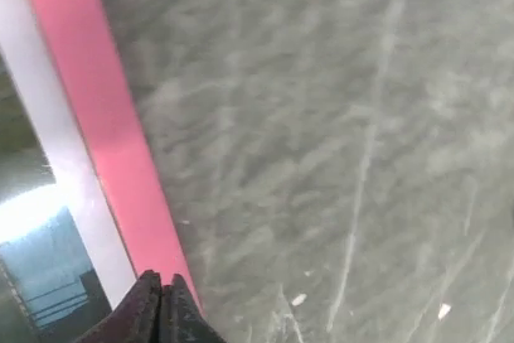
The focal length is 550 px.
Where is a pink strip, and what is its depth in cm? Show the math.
Position in the image: (107, 130)
Opposite edges: (75, 111), (129, 91)
Size in the image = √((129 - 75)² + (111 - 91)²) = 58 px
Actual size ≈ 2.0 cm
Distance from the camera = focal length × actual size / size in the image = 550 × 2.0 / 58 = 19.0 cm
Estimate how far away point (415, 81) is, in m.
0.250
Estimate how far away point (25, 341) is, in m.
0.235
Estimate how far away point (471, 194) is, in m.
0.292
